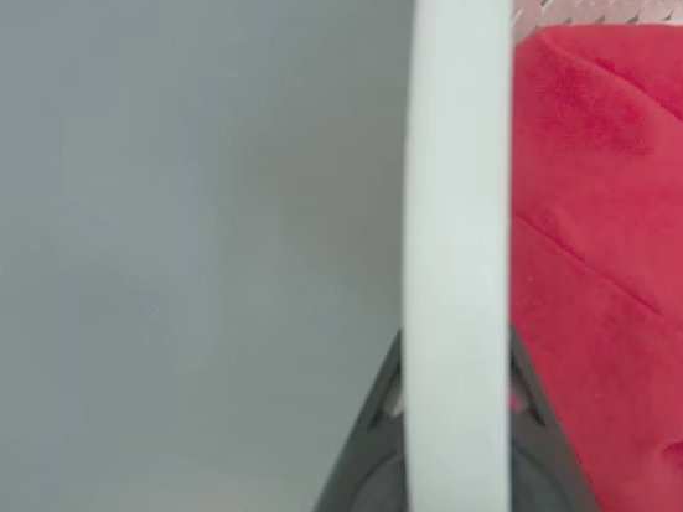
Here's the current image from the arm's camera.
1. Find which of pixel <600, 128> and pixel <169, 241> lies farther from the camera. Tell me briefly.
Between pixel <600, 128> and pixel <169, 241>, the one lying at greater depth is pixel <169, 241>.
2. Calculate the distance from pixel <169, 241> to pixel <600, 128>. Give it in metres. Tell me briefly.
The distance of pixel <169, 241> from pixel <600, 128> is about 0.135 meters.
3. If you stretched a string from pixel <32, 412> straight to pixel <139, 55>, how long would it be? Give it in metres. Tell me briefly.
The Euclidean distance from pixel <32, 412> to pixel <139, 55> measures 0.117 meters.
